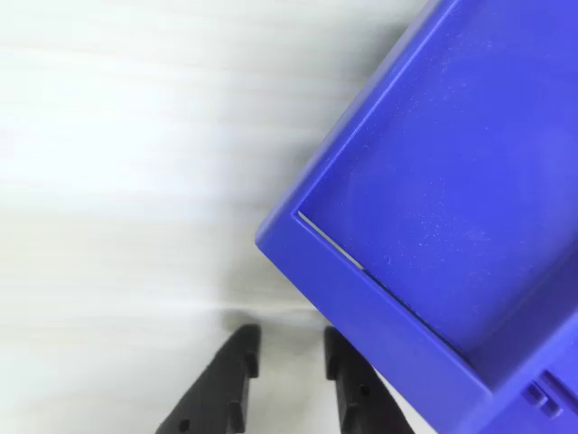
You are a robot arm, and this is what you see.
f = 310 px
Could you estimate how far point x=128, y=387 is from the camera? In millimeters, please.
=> 121 millimetres
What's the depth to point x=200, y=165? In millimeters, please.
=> 120 millimetres
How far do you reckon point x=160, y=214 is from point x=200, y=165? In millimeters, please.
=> 24 millimetres
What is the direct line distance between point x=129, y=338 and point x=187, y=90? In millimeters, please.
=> 97 millimetres
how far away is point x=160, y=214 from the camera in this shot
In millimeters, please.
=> 120 millimetres
